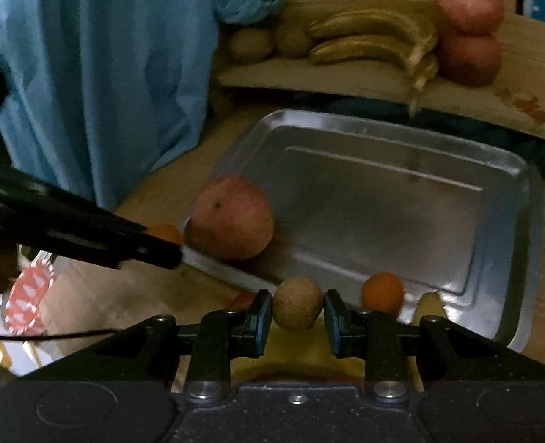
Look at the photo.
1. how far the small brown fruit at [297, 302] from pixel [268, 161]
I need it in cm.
21.0 cm.
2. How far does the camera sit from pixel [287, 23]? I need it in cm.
33.8 cm.
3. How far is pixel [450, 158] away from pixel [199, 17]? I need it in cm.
32.6 cm.
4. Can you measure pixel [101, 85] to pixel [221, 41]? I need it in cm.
17.1 cm.
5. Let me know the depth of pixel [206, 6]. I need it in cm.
32.2 cm.
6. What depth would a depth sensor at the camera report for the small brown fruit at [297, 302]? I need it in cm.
13.5 cm.
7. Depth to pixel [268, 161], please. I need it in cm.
32.1 cm.
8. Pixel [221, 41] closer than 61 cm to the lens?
Yes.
